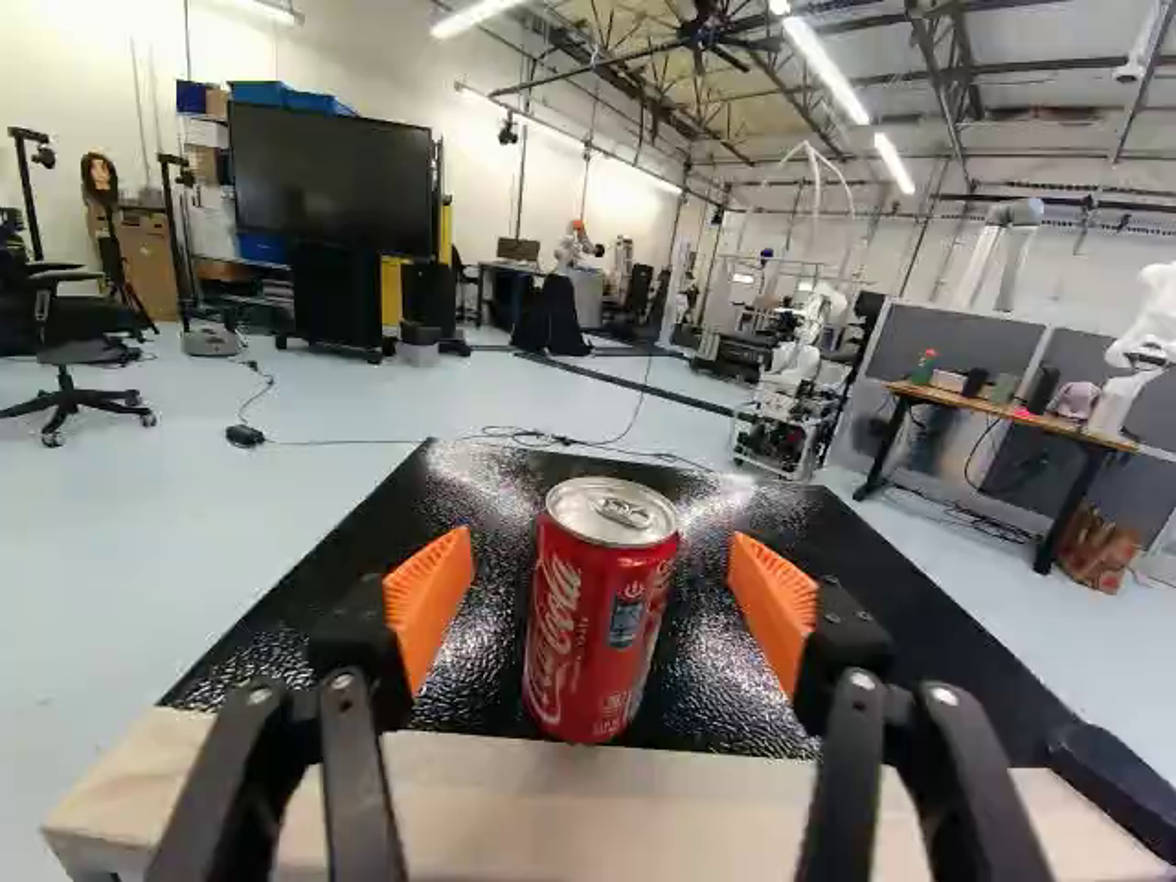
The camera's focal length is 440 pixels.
### Width across the red drink can, please. I need it in cm.
5.3 cm

### Give an estimate of the distance between the pale wooden strip and the red drink can. I need it in cm.
7.5 cm

### Please report the distance between the lens and the pale wooden strip. I need it in cm.
17.4 cm

### How long does the red drink can measure from end to end? I need it in cm.
11.4 cm

